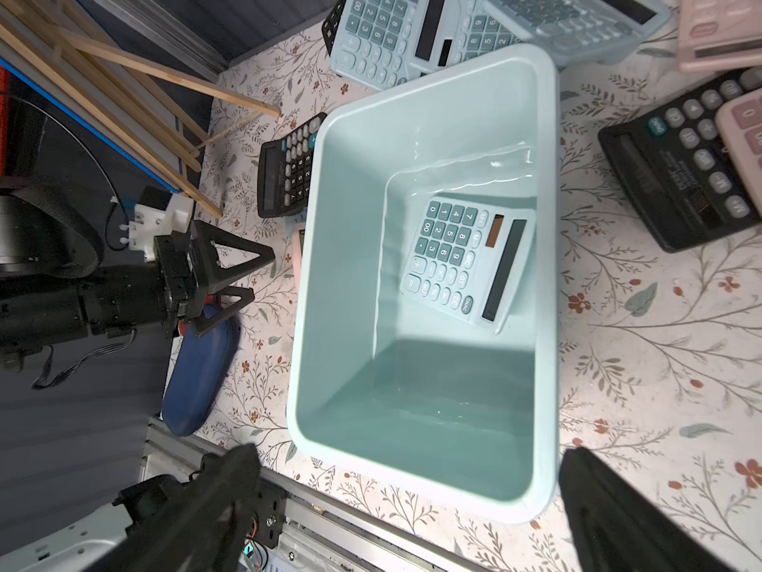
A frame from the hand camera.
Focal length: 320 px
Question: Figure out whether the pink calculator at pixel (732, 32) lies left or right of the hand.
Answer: Right.

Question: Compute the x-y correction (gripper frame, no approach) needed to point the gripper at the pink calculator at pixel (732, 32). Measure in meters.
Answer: Right 0.269 meters and up 0.142 meters.

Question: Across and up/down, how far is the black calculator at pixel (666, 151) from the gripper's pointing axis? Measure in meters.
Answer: Right 0.218 meters and up 0.057 meters.

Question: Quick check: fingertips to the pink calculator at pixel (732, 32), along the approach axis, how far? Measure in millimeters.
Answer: About 270 millimeters.

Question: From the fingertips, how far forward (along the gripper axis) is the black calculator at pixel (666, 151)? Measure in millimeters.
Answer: About 235 millimeters.

